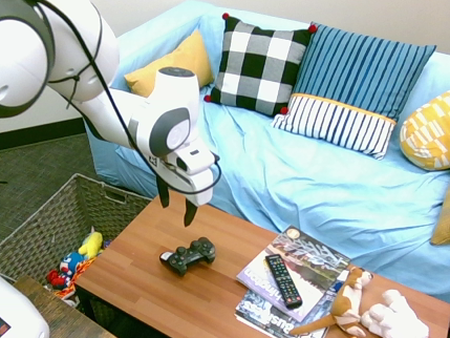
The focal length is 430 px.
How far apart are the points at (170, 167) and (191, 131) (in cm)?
11.1
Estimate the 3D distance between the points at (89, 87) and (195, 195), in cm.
39.4
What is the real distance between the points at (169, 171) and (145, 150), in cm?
17.7
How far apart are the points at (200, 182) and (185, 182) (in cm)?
5.1
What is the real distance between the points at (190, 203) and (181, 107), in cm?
23.1
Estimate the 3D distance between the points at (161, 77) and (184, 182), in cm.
22.4
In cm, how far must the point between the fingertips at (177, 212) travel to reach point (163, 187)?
7.1
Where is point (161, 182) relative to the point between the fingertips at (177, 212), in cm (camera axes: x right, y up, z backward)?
-3.9, 7.1, 2.4
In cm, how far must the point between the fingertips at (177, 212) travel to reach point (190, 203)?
9.7
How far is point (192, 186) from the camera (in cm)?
88.5
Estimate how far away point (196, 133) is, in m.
0.863
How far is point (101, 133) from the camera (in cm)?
79.6
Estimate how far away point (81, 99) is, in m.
0.554
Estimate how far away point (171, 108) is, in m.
0.756
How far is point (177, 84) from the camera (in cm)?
76.3
